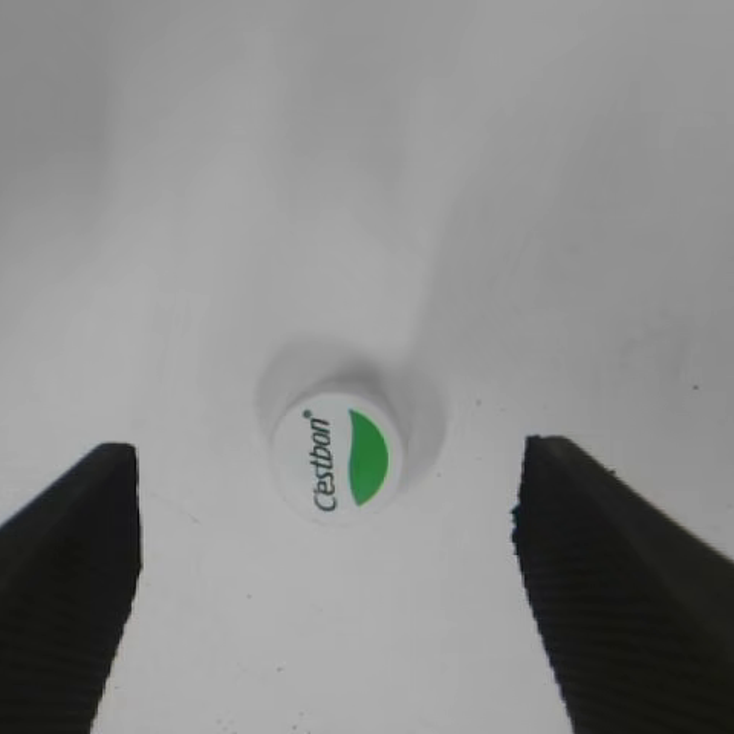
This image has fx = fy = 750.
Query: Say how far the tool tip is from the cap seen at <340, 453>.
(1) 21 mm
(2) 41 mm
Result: 2
